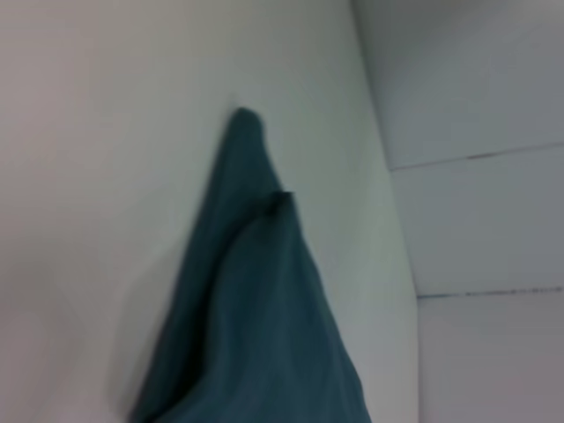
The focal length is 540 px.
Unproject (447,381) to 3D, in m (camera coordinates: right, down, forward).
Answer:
(0.349, 0.338, 1.102)

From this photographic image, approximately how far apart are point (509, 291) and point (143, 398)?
1.143 m

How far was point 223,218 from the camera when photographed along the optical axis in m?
0.307

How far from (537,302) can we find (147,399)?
3.720 feet

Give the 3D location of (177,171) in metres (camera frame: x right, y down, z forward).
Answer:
(-0.050, -0.022, 0.274)

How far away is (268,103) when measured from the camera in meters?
0.424

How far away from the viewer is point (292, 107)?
0.488 meters

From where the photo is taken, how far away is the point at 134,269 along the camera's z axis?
226 mm

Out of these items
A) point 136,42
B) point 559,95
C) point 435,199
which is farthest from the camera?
point 435,199

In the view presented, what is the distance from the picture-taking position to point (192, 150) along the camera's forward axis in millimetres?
293

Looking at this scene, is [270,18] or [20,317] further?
[270,18]

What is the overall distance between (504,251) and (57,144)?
43.47 inches

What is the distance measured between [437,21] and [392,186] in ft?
1.078

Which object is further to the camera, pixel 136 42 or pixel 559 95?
pixel 559 95

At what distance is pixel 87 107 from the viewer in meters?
0.213

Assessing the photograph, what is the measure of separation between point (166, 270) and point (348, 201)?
0.441 m

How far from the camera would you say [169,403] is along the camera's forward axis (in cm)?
23.2

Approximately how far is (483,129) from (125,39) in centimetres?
84.4

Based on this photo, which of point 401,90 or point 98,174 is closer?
point 98,174

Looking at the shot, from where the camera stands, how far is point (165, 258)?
0.250 meters

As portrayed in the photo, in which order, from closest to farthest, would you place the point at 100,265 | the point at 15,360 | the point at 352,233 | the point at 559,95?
the point at 15,360 → the point at 100,265 → the point at 352,233 → the point at 559,95

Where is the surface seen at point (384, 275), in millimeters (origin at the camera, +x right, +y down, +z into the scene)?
(173, 96, 856)

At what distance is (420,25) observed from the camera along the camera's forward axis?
0.872 m
